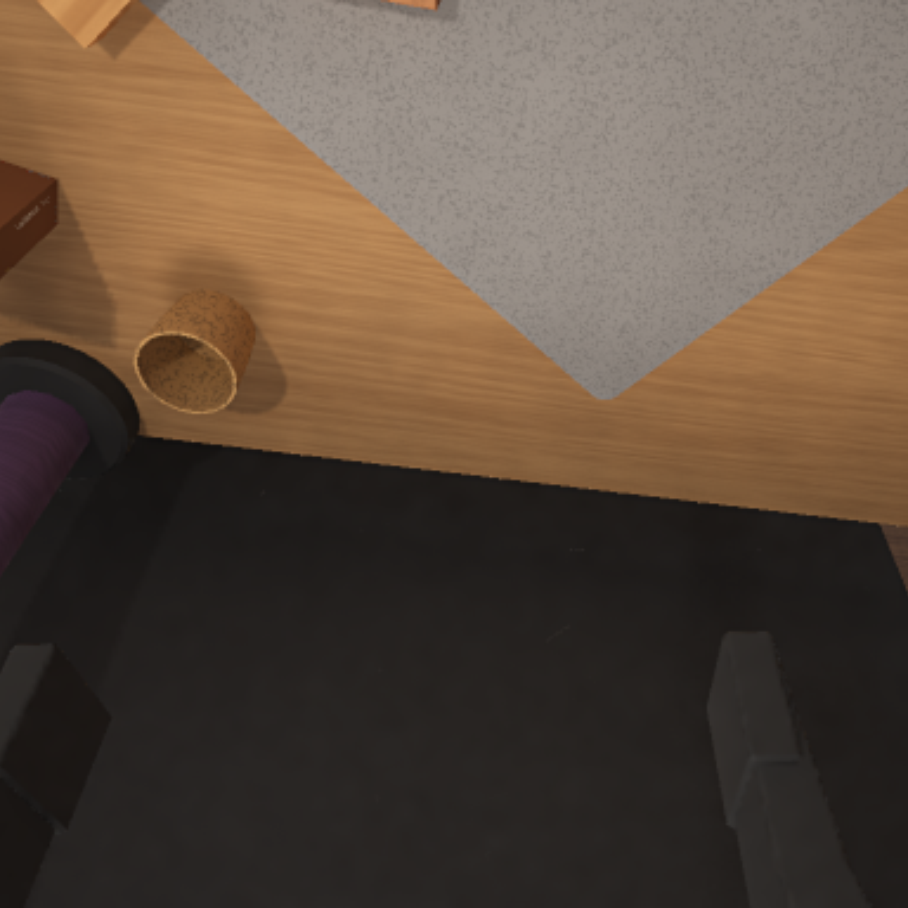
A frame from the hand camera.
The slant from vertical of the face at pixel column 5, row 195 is 0°.
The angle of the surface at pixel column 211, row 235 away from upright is 90°.
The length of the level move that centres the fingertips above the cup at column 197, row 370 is 214 millimetres.
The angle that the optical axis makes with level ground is 48°.
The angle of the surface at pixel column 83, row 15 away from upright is 90°.
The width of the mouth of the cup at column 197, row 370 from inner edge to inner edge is 47 millimetres.
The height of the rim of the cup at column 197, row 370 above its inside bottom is 43 millimetres.
